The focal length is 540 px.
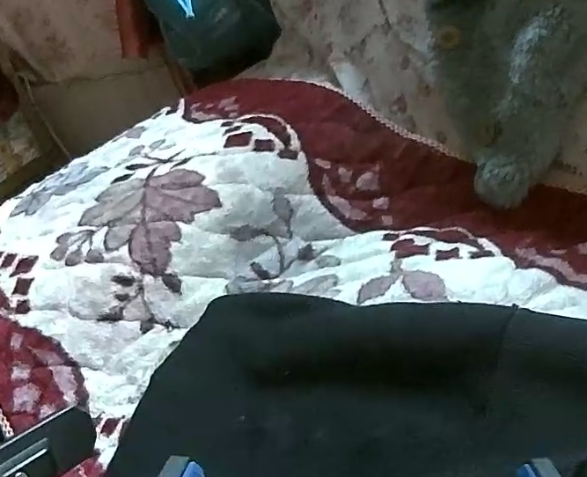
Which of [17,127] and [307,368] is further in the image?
[17,127]

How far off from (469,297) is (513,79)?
20.9cm

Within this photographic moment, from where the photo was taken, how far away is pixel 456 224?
0.490m

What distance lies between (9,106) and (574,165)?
1330mm

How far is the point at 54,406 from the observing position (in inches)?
16.79

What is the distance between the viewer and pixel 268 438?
0.784 feet

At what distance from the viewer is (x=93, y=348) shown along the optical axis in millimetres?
460

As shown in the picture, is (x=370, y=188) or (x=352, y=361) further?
(x=370, y=188)

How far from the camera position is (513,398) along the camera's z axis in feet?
0.628

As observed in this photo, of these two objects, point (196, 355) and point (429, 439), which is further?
point (196, 355)

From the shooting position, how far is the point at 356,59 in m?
0.680

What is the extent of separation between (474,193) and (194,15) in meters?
0.663

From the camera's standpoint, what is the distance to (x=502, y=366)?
0.202m

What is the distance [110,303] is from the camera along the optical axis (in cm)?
48.1

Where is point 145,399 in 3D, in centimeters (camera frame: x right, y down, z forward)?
(-8.2, 8.5, 27.8)

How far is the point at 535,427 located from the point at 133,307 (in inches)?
15.26

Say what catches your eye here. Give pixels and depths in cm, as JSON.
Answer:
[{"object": "folded black pants", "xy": [372, 435], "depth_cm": 21.4}]

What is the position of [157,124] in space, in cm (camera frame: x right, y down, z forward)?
(-19.3, -16.5, 74.5)
